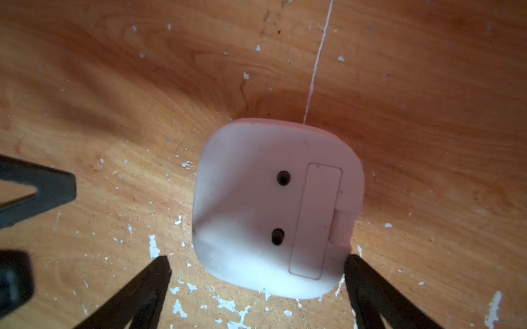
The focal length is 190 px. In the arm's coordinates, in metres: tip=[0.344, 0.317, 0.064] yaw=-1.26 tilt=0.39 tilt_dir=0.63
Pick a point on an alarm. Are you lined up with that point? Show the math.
Alarm: pixel (271, 207)
Where the gripper would land: (260, 261)
Offset right in the picture ≈ 0.005 m
Offset up in the picture ≈ 0.028 m
Picture right, in the arm's axes = (cos(yaw), sin(yaw)) = (cos(-1.26), sin(-1.26)) = (0.306, -0.952)
Picture up, in the arm's axes = (-sin(yaw), cos(yaw)) = (0.952, 0.306)
Move = offset right · picture right + offset up · picture up = 0.005 · (0.306, -0.952) + 0.028 · (0.952, 0.306) = (0.028, 0.004) m
New position = tip + move = (0.344, 0.317) + (0.028, 0.004) = (0.372, 0.321) m
Length of the move = √(0.028² + 0.004²) = 0.028 m
Lined up (within 0.02 m)? 0.028 ≥ 0.02, so no
